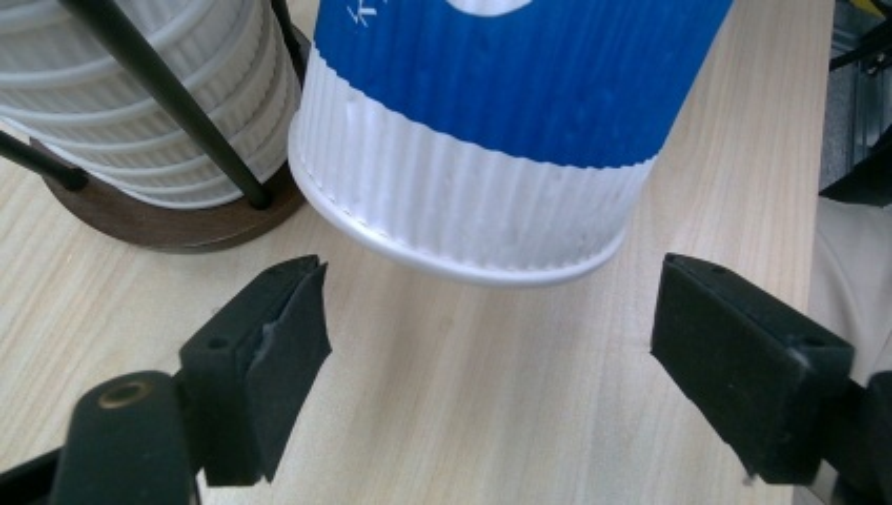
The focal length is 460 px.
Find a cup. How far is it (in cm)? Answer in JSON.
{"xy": [495, 135], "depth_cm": 6.5}
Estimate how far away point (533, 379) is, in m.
0.176
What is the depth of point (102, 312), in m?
0.163
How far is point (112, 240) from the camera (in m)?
0.169
